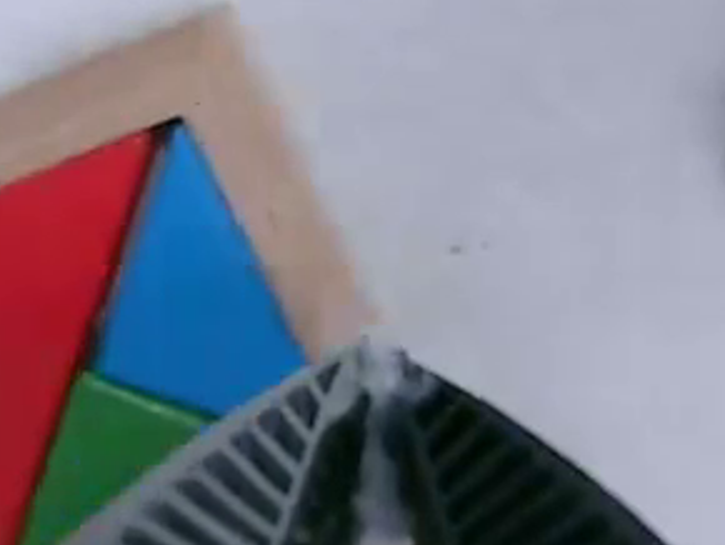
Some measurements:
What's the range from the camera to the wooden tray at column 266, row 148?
Its depth is about 13.4 cm.
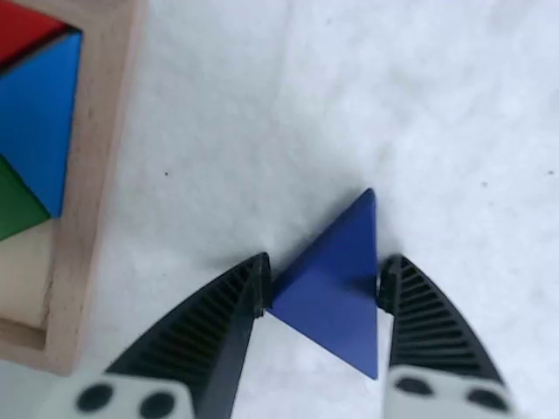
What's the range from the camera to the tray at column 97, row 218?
Its depth is about 10.2 cm.
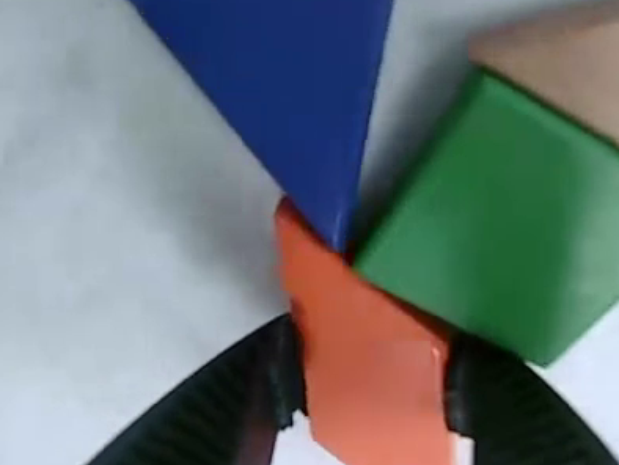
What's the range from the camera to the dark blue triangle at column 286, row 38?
Its depth is about 9.1 cm.
